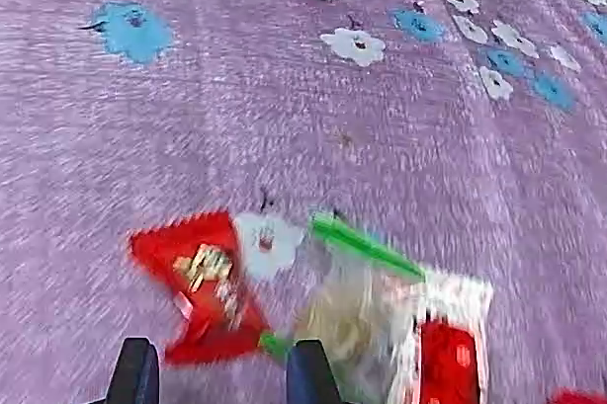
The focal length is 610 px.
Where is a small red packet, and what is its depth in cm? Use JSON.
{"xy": [192, 255], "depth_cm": 17.3}
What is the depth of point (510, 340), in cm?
18.5
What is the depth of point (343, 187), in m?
0.198
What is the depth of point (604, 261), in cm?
21.3
